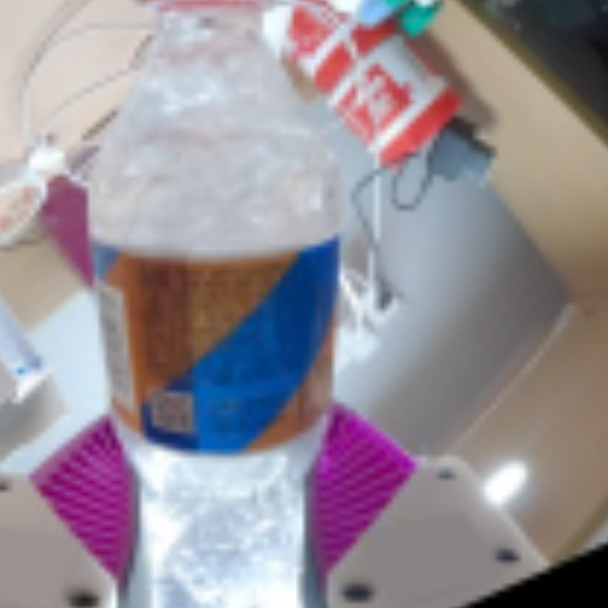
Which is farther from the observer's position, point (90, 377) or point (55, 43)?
point (90, 377)

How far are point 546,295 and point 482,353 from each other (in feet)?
0.432

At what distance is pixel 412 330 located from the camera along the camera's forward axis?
2.146ft

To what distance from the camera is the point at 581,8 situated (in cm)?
42.1

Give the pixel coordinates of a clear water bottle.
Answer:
(207, 219)

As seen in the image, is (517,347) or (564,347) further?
(517,347)

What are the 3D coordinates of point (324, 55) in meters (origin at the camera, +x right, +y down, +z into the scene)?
(0.024, -0.222, 0.425)

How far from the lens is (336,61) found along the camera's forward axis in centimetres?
42.7

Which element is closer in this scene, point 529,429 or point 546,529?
point 546,529

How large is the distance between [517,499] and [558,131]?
31.7 cm

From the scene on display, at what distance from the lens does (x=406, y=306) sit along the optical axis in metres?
0.652

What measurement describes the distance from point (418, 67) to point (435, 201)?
0.840ft

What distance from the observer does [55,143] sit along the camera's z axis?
13.26 inches

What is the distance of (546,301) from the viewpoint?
0.684 m

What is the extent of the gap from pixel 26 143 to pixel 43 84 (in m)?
0.061

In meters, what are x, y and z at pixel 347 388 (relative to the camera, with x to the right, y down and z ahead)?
(0.057, 0.109, 0.644)

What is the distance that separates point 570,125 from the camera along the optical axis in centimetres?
37.8

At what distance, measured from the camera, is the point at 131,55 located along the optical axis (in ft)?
1.029
